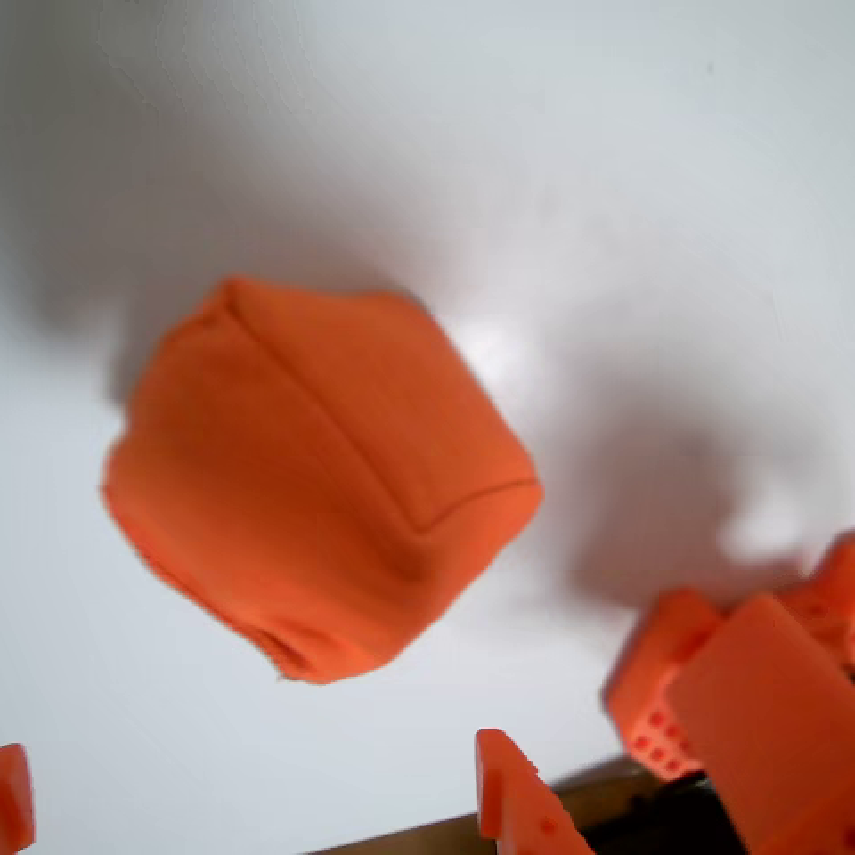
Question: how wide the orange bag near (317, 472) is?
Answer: 69 millimeters

